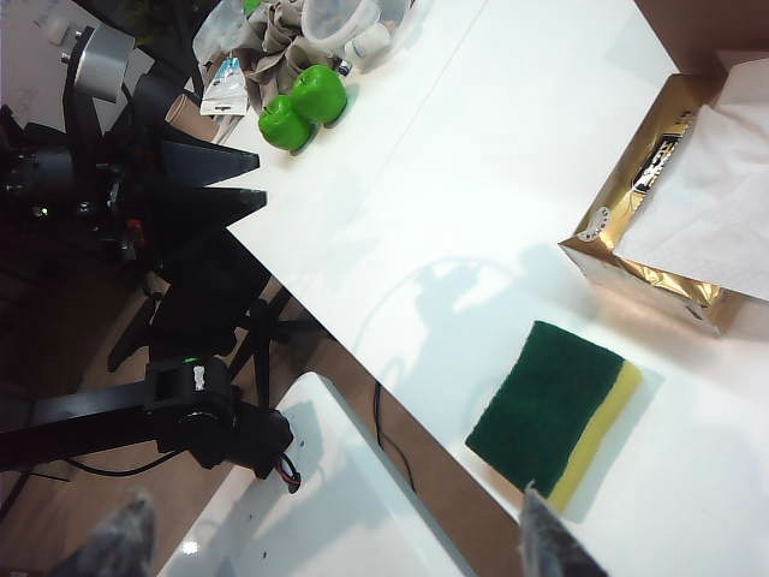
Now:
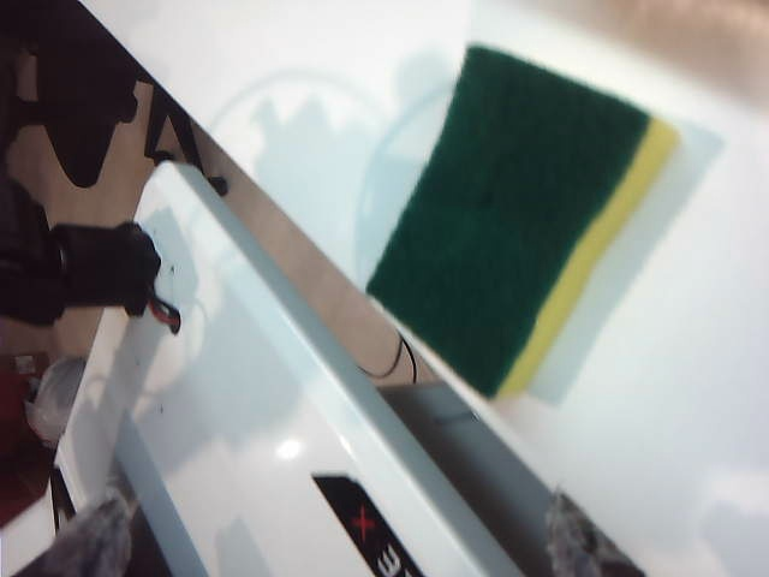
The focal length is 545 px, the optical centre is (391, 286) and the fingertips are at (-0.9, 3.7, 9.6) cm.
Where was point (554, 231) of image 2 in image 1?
[578, 411]
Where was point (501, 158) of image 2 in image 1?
[550, 373]
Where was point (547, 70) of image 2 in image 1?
[574, 334]
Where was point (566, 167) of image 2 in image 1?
[584, 380]
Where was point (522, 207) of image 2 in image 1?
[560, 399]
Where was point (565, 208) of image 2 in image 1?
[583, 400]
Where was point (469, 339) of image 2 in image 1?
[529, 469]
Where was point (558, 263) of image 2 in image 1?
[580, 429]
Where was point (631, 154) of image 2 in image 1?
[615, 373]
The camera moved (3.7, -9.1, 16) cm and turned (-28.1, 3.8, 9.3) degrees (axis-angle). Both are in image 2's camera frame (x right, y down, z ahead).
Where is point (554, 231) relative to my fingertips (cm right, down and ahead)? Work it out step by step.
Same point in image 1: (578, 411)
Lens distortion: small
Corrected for the turn = (578, 411) rotated by (28.1, -3.8, -9.3) degrees = (537, 110)
Shift in y = 110 - 231 = -121 px
Pixels from centre = 110 - 286 = -176 px
Depth = (focal length * move down - pixels from centre * move ahead) / shift = (545 * (-9.1) - (-176) * 16) / (-121) = (-4959.5 - (-2816)) / (-121) = -2143.5 / (-121) = 17.7 cm
Right of the camera = (x - centre x) * depth / focal length = (554 - 391) * 17.7 / 545 = 5.3 cm
Down from the camera = (y - centre y) * depth / focal length = (231 - 286) * 17.7 / 545 = -1.8 cm
From the fingertips = (right, down, depth) - fingertips = (5.3, -1.8, 17.7) - (-0.9, 3.7, 9.6) = (6.2, -5.5, 8.1) cm
Between the fingers? no
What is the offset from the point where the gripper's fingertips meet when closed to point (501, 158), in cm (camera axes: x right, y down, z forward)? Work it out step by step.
Same point in image 1: (550, 373)
Lens distortion: small
Corrected for the turn = (550, 373) rotated by (28.1, -3.8, -9.3) degrees = (508, 74)
Shift in y = 74 - 158 = -84 px
Pixels from centre = 74 - 286 = -212 px
Depth = (focal length * move down - pixels from centre * move ahead) / shift = (545 * (-9.1) - (-212) * 16) / (-84) = (-4959.5 - (-3392)) / (-84) = -1567.5 / (-84) = 18.7 cm
Right of the camera = (x - centre x) * depth / focal length = (501 - 391) * 18.7 / 545 = 3.8 cm
Down from the camera = (y - centre y) * depth / focal length = (158 - 286) * 18.7 / 545 = -4.4 cm
From the fingertips = (right, down, depth) - fingertips = (3.8, -4.4, 18.7) - (-0.9, 3.7, 9.6) = (4.7, -8.1, 9.1) cm
Between the fingers? no
